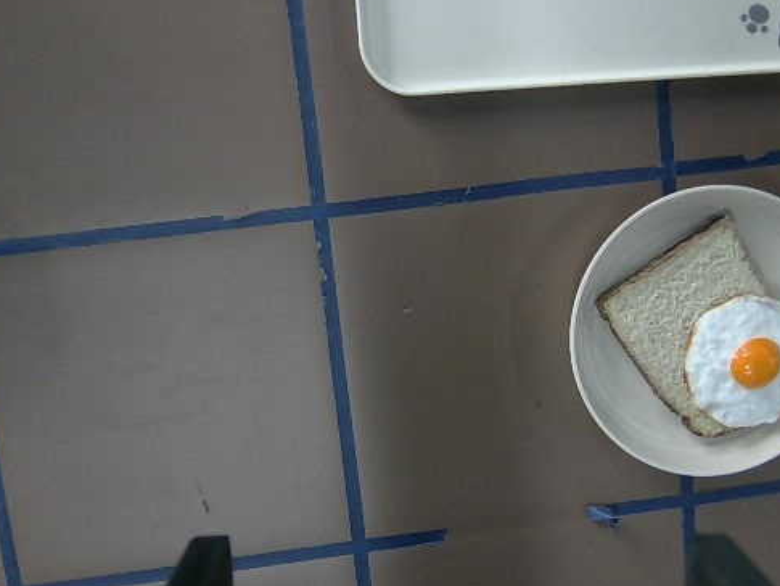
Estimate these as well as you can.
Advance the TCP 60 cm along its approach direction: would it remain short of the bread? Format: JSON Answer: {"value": false}
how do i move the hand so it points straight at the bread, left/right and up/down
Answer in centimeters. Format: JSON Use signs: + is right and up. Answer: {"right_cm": 16.0, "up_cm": 0.4}
